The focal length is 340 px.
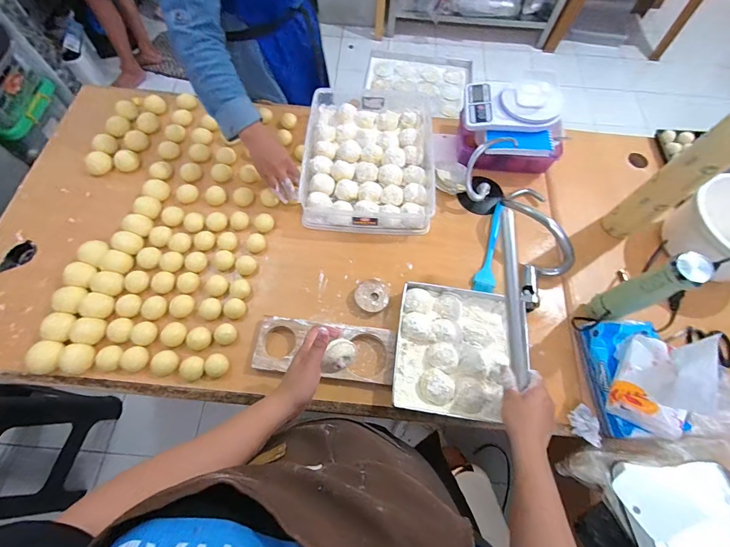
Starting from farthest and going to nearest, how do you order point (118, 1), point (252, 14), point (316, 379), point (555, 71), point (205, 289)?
point (555, 71) → point (118, 1) → point (252, 14) → point (205, 289) → point (316, 379)

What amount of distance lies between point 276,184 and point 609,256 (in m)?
0.720

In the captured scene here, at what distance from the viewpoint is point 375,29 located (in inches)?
80.59

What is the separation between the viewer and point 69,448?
1057 mm

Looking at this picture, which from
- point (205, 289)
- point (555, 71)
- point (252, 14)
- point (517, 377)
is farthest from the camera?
point (555, 71)

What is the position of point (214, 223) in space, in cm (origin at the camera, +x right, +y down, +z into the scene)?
(-32.2, -10.8, 72.0)

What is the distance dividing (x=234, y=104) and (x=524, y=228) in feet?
2.251

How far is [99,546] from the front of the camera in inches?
7.13

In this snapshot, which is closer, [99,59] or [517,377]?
[517,377]

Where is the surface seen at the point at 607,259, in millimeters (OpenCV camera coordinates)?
(516, -29, 716)

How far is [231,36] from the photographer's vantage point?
75.1 cm

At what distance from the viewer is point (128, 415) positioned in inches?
48.07

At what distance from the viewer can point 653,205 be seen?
2.099 feet

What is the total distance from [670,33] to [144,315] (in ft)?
9.278

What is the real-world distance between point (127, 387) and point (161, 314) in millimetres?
136

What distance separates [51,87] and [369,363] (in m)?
1.937

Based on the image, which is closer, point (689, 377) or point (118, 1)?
point (689, 377)

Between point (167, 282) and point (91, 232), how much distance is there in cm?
23.8

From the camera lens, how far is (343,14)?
2015 millimetres

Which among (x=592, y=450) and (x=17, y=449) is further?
(x=17, y=449)

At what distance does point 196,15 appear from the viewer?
0.601 meters

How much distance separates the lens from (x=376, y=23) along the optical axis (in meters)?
2.024

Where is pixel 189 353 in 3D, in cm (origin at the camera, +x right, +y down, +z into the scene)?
(-32.8, 14.9, 62.7)
